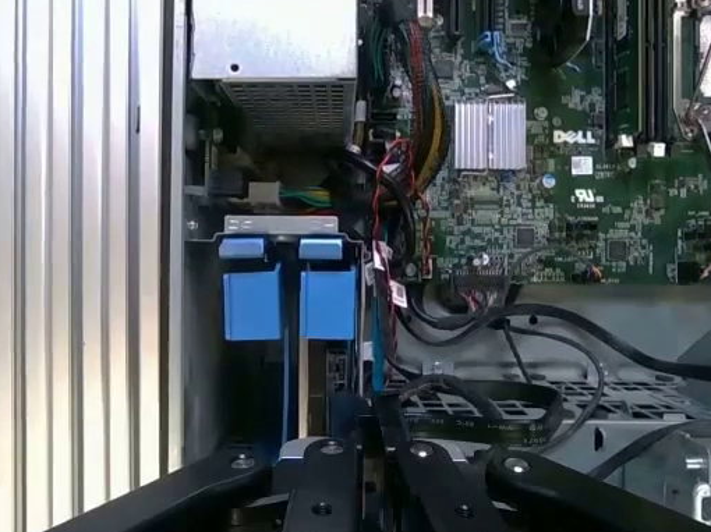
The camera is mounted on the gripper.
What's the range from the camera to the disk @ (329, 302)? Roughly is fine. 213 millimetres.
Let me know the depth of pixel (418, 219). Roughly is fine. 350 millimetres.
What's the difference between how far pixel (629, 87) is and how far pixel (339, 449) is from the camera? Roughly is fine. 222 millimetres.
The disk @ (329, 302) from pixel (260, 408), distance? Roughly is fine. 130 millimetres.
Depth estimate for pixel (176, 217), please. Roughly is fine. 200 millimetres.
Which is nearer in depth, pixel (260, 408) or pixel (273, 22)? Pixel (273, 22).
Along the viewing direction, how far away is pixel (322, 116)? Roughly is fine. 259 millimetres.
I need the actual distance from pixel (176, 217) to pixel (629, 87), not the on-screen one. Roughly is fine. 280 millimetres.
